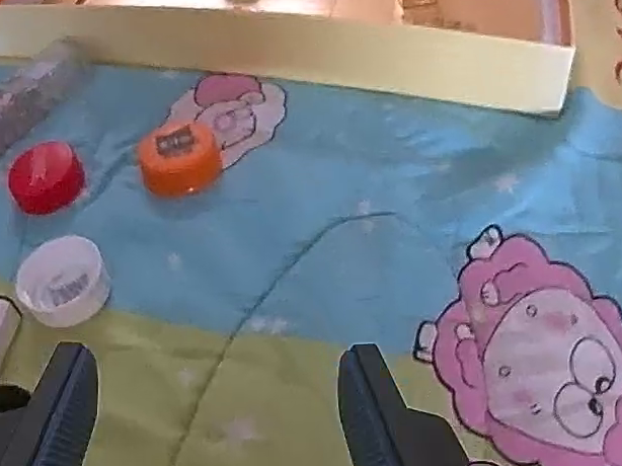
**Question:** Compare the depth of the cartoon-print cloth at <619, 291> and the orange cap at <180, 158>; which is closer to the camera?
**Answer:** cartoon-print cloth

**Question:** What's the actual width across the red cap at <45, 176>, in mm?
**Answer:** 29

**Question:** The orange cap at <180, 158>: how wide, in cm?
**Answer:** 2.9

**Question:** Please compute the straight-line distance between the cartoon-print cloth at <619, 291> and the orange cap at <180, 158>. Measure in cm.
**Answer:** 15.8

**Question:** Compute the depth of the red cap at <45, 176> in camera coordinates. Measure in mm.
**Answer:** 233

